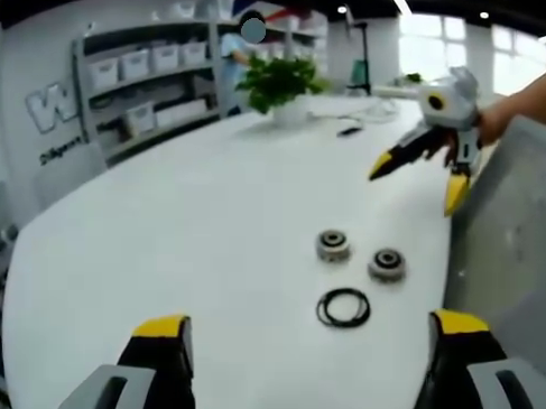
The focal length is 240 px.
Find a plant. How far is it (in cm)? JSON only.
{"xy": [274, 82], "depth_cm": 79.3}
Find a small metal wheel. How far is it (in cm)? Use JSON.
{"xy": [331, 244], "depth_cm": 27.3}
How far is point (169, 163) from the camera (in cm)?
69.3
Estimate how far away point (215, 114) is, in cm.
270.5
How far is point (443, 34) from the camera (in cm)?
312.2
